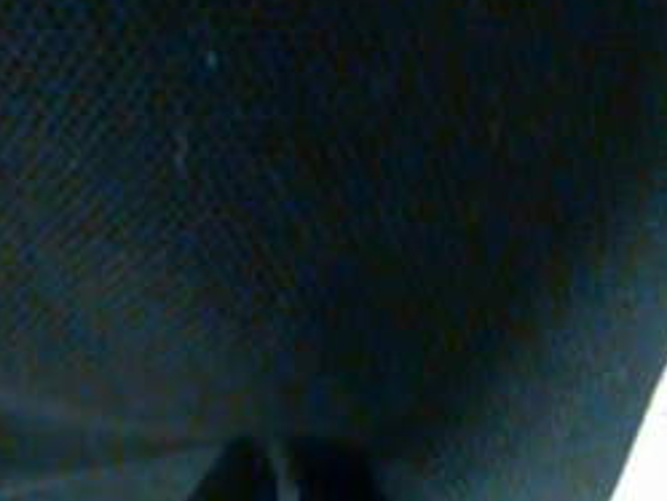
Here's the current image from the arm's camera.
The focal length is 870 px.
From the look of it, the fabric seen at <135, 62> is 73 millimetres from the camera.
In this image, the depth of pixel <545, 250> is roughly 84 millimetres.
Pixel <523, 137> and the fabric seen at <135, 62> sit about 35 millimetres from each other.
The camera is separated from pixel <523, 92> by 75 millimetres.
The depth of pixel <523, 137> is 77 millimetres.
Measured in 3D, the distance from pixel <523, 92> to pixel <545, 250> is 17 millimetres.
Relative to the camera, pixel <338, 255> sits at a depth of 83 millimetres.
